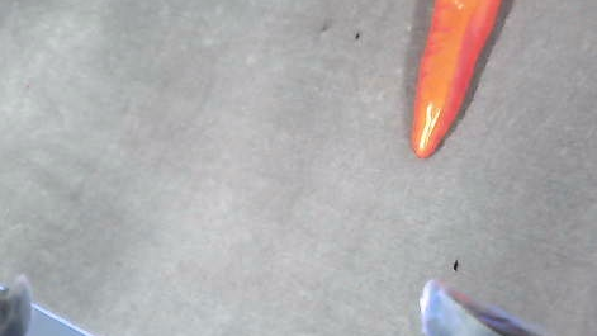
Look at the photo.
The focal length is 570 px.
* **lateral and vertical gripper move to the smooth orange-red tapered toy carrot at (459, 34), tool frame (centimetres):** right: 13, up: 3
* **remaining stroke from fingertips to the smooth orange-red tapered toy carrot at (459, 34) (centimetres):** 23
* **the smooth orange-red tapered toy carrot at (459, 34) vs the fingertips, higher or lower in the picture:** higher
